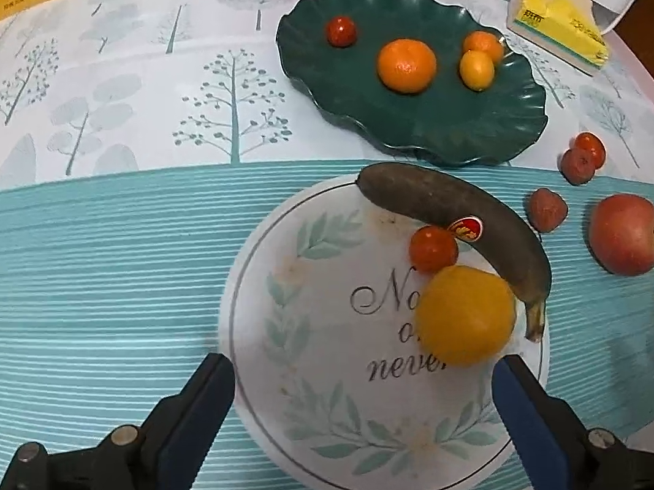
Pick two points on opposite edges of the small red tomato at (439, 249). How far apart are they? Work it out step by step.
Actual size ≈ 2.9 cm
Edges: (409, 249), (458, 249)
Size in pixels = 458 - 409 = 49 px
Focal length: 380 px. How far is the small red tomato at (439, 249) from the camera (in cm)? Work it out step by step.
Depth = focal length × actual size / size in pixels = 380 × 2.9 / 49 = 22.5 cm
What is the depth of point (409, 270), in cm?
22.5
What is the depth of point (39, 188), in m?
0.193
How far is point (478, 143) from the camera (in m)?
0.257
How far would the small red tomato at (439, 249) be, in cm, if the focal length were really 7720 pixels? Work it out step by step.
Depth = focal length × actual size / size in pixels = 7720 × 2.9 / 49 = 456.9 cm
